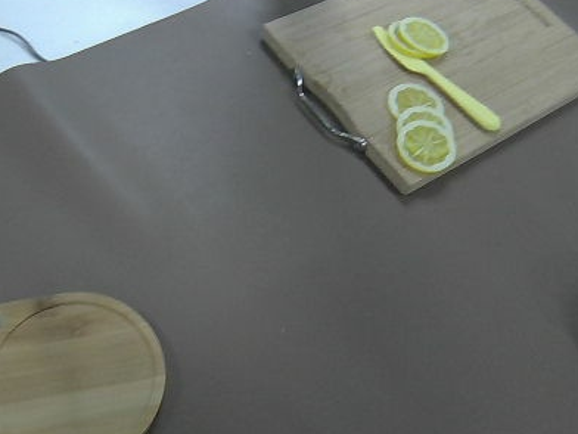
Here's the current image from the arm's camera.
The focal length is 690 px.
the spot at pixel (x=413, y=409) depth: 21 in
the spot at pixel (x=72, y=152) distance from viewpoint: 24 in
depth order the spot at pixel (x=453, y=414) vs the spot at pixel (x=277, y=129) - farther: the spot at pixel (x=277, y=129)
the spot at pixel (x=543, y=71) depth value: 31 in
